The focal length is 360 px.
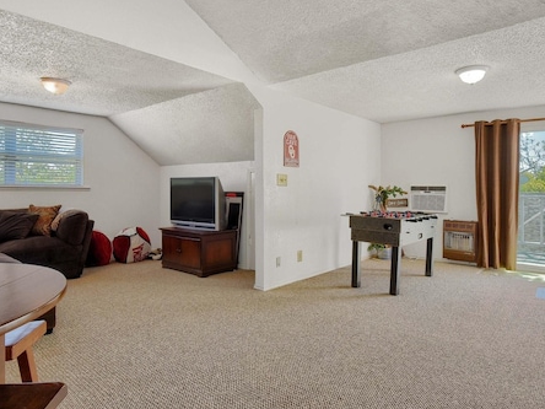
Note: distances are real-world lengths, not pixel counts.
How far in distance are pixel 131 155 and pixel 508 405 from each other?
566 cm

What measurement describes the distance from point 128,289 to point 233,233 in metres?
1.45

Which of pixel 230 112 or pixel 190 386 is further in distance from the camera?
pixel 230 112

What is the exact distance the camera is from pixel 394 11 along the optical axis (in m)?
2.44

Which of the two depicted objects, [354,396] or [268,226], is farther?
[268,226]

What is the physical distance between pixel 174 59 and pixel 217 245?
7.94ft

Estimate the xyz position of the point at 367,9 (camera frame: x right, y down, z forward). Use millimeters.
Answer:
(690, -1414, 2479)

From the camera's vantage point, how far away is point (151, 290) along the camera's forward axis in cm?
390

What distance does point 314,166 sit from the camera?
440 centimetres

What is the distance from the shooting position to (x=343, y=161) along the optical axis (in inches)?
193

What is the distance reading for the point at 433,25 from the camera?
97.1 inches

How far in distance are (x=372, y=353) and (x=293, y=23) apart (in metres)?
2.51

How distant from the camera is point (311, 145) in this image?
14.2ft

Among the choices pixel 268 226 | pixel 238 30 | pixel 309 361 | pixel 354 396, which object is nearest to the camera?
pixel 354 396

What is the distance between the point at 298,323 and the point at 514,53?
9.26 feet

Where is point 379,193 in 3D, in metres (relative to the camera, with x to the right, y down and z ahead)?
(1.26, -0.13, 4.12)

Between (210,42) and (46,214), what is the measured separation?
3257 mm

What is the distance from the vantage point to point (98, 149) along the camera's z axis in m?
5.47

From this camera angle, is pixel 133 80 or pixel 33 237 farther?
pixel 33 237

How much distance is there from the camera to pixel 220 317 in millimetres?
3066

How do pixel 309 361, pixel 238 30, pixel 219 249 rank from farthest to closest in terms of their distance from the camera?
pixel 219 249 → pixel 238 30 → pixel 309 361

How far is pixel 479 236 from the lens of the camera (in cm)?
474

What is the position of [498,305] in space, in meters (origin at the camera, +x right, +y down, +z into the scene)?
(2.10, 0.93, 3.25)
